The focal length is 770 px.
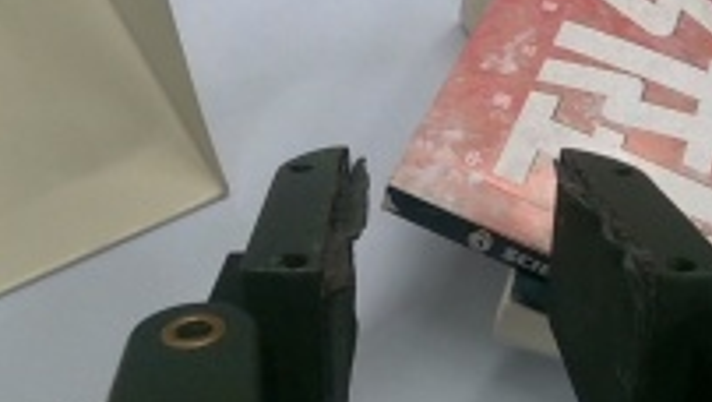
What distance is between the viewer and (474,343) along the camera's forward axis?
0.441 ft

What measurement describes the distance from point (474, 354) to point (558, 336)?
0.04 m

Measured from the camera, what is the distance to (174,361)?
0.07 meters

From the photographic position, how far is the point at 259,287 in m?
0.07

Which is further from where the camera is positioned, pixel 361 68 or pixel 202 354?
pixel 361 68

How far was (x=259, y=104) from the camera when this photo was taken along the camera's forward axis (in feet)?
0.53

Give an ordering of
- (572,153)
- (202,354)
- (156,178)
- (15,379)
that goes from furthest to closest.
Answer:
(156,178) → (15,379) → (572,153) → (202,354)

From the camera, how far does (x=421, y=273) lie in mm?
142

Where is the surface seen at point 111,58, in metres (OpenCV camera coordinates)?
(-0.051, -0.030, 0.165)

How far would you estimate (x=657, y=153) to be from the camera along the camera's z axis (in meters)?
0.11

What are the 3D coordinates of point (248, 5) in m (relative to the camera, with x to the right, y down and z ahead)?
(-0.024, -0.045, 0.178)

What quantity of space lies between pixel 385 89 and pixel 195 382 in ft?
0.37

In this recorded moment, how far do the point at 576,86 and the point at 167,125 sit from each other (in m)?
0.08

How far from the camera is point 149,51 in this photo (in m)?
0.16

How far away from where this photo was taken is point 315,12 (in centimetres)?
17.8

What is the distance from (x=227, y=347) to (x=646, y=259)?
40mm

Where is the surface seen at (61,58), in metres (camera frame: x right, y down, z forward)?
(-0.061, -0.030, 0.164)

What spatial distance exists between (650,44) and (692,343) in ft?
0.23

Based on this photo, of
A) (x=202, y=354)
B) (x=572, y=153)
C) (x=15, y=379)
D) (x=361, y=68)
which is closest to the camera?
(x=202, y=354)

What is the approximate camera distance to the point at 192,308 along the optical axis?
0.07 metres

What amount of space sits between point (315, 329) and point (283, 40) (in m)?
0.11

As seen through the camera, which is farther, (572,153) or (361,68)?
(361,68)

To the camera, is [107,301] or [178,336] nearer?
[178,336]
